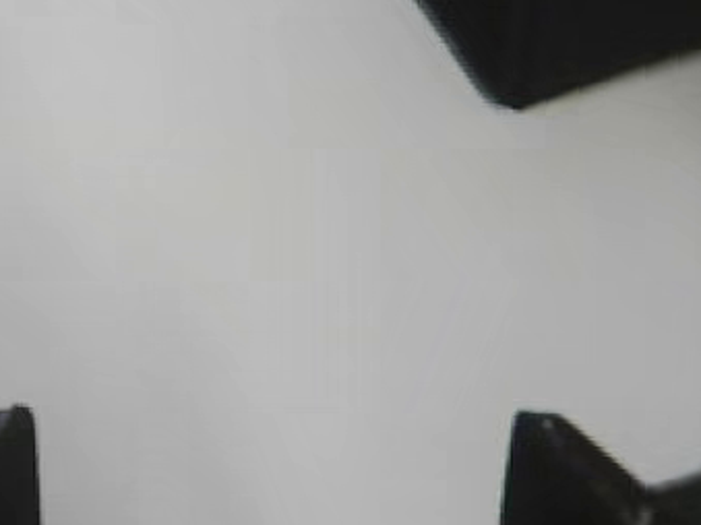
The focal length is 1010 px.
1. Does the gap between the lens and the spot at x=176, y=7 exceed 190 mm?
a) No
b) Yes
b
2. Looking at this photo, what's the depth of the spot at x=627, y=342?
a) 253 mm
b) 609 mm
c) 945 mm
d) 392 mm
d
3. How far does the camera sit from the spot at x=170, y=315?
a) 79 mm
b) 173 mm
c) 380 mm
c
